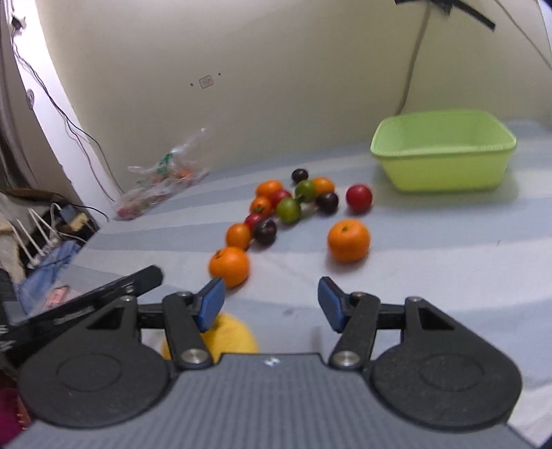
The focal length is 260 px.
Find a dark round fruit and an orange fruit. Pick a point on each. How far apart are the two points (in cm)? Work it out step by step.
Dark round fruit: at (326, 201), depth ≈ 26.7 cm
Orange fruit: at (347, 236), depth ≈ 19.0 cm
Gap in the image plane ≈ 3.2 cm
Depth gap = 26.7 − 19.0 = 7.7 cm
Total distance = √(gap in the image plane² + depth gap²) = √(3.2² + 7.7²) = 8.3 cm
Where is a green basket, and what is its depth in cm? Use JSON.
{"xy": [453, 149], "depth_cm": 18.0}
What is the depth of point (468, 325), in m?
0.111
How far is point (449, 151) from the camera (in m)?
0.182
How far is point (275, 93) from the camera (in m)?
0.448
